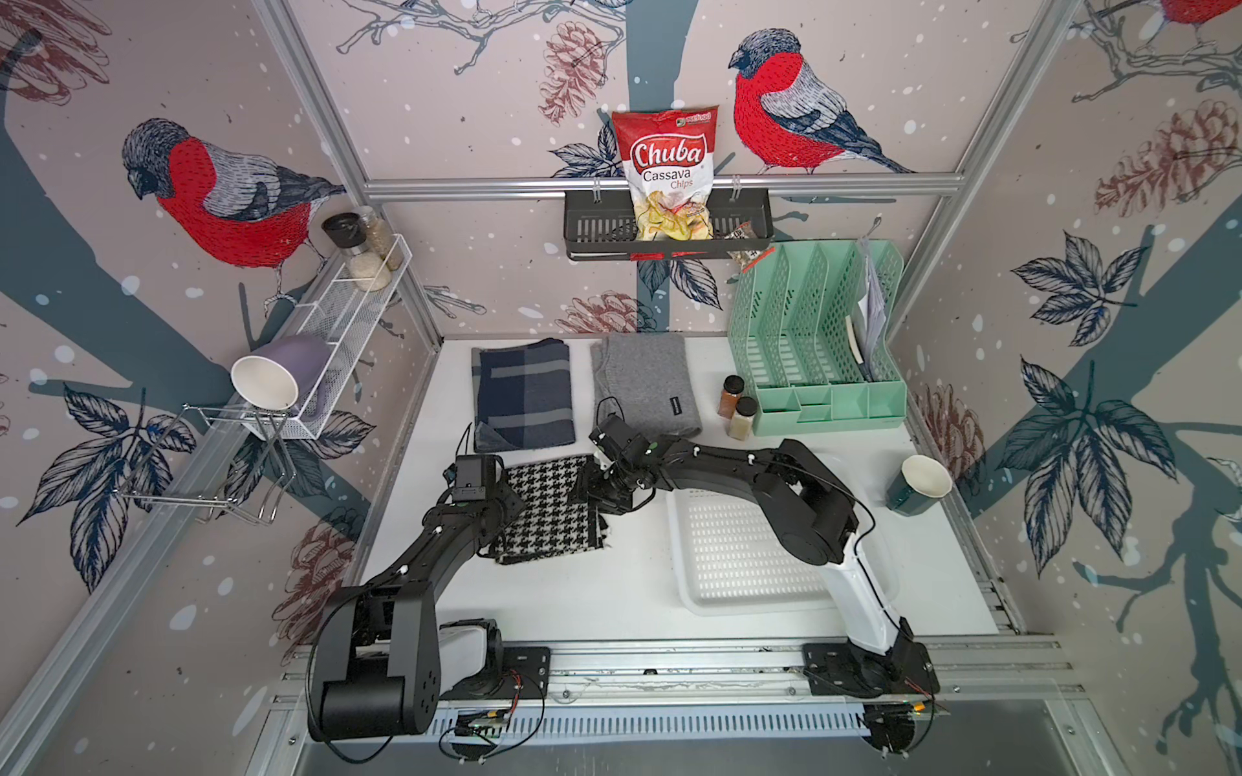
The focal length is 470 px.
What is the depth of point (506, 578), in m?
0.85
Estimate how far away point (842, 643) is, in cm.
76.8
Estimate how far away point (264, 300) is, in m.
0.74
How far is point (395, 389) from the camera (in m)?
1.15
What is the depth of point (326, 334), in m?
0.80
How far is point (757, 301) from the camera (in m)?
1.17
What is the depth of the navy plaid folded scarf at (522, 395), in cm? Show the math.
Opposite edges: (472, 398), (571, 392)
Physical size ≈ 23.0 cm
Size in pixels = sqrt((571 - 472)^2 + (398 - 392)^2) = 99 px
Depth = focal length * physical size / size in pixels = 470 * 23.0 / 99 = 109.2 cm
